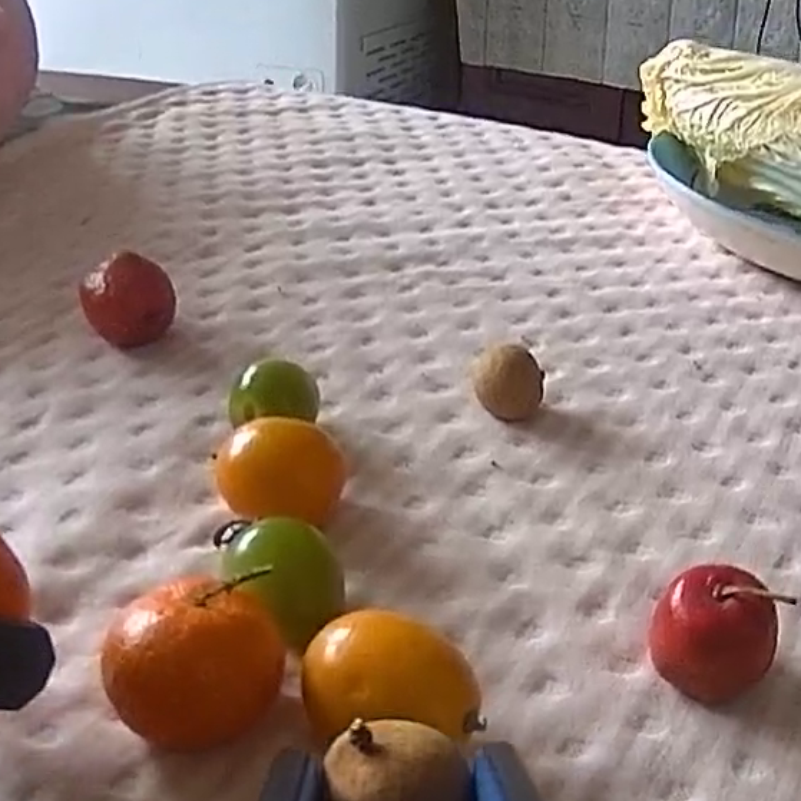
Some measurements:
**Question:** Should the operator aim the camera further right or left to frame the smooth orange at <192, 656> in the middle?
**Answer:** left

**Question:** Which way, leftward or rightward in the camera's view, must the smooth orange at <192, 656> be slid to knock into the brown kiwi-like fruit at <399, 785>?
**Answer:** rightward

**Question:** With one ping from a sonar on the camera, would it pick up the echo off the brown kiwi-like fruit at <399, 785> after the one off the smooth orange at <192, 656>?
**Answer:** no

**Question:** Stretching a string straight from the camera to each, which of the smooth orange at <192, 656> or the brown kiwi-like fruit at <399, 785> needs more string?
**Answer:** the smooth orange

